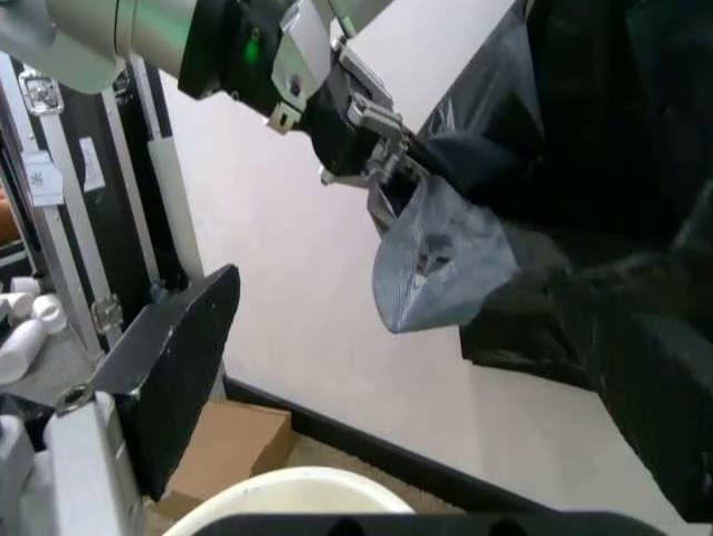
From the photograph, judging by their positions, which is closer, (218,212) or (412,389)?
(412,389)

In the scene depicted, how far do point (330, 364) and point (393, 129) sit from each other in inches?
19.78

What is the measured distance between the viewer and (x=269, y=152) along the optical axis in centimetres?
61.9

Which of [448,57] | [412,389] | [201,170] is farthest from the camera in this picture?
[201,170]

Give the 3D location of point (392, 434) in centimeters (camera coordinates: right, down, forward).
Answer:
(6.2, 21.5, 62.5)

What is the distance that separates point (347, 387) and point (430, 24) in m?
0.455

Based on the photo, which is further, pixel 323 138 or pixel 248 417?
pixel 248 417

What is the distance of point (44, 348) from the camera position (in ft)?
4.370

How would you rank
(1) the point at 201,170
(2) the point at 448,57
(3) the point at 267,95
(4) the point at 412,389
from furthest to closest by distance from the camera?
(1) the point at 201,170, (4) the point at 412,389, (2) the point at 448,57, (3) the point at 267,95

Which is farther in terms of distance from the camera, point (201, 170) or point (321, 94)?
point (201, 170)

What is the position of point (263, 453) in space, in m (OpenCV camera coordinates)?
(-0.171, 0.255, 0.664)

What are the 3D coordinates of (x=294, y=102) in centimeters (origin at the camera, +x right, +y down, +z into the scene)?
(-3.4, -6.8, 20.1)

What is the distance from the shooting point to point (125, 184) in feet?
3.547

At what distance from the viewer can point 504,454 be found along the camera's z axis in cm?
51.1

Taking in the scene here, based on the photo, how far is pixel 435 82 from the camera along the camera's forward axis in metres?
0.437

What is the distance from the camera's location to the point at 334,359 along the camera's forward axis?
25.92 inches

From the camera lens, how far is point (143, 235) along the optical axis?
113.3 cm

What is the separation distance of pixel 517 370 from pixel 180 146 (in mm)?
705

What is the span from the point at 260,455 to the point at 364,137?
1.885 ft

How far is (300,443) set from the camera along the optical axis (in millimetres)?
745

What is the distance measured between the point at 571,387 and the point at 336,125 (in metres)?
0.390

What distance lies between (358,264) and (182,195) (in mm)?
785

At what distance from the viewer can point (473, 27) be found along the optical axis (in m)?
0.400
